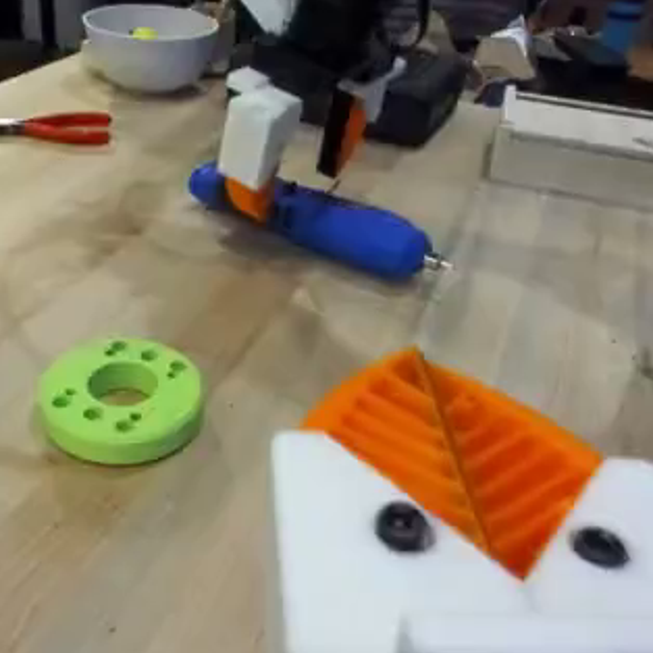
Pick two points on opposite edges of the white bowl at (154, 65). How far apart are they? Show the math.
Actual size: about 13.9 cm
Edges: (86, 48), (213, 48)
Size in the image = 213 - 86 = 127 px
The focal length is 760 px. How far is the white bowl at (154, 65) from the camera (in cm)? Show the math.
Distance = focal length * actual size / size in the image = 760 * 13.9 / 127 = 83.2 cm
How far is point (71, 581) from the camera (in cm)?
33.0
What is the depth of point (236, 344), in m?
0.483
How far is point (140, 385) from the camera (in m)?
0.428
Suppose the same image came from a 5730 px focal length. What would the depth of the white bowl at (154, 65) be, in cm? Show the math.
Distance = focal length * actual size / size in the image = 5730 * 13.9 / 127 = 627.1 cm
